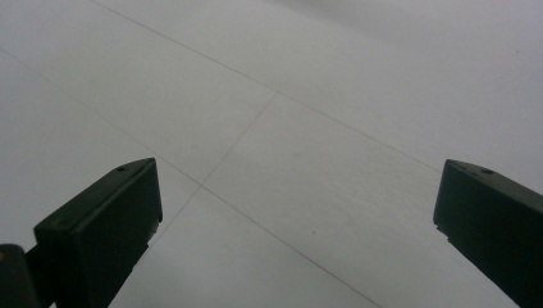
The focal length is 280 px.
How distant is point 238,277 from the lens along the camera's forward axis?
0.524 feet

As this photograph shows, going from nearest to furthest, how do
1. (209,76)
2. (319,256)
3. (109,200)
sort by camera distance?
(109,200) → (319,256) → (209,76)

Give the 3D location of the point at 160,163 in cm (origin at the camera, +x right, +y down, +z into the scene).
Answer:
(-7.8, 0.6, 19.6)

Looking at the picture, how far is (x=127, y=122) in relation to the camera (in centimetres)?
21.4

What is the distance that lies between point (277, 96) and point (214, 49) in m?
0.078

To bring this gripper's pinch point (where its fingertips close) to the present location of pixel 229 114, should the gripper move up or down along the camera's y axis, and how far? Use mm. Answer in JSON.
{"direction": "up", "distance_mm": 38}

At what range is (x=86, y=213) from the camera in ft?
0.199

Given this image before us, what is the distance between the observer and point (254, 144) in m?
0.199

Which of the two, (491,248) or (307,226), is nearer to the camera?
(491,248)

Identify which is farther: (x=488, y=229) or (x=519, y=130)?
(x=519, y=130)

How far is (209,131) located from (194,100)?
33 mm

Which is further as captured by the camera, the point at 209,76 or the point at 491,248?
the point at 209,76

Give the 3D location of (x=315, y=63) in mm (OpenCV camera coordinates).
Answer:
(38, -75, 230)

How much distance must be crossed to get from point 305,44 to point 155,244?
194mm

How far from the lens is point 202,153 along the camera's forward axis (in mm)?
198

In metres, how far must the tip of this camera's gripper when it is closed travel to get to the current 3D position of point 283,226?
0.069

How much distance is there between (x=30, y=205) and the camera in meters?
0.188

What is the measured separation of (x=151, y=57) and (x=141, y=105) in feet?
0.175

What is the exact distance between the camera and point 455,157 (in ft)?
0.612

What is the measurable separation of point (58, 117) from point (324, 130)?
0.211 metres

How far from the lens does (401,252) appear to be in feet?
0.528

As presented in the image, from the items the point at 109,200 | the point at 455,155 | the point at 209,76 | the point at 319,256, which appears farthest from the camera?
the point at 209,76

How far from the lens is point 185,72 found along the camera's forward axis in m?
0.234

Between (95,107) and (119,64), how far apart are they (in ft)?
0.152

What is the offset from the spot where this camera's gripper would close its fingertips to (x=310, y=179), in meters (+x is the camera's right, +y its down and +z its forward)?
(0.018, 0.008, 0.072)

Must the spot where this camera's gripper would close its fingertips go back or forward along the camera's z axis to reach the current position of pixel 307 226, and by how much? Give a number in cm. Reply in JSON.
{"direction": "forward", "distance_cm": 5.8}

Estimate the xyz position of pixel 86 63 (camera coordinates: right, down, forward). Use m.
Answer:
(-0.164, -0.081, 0.247)
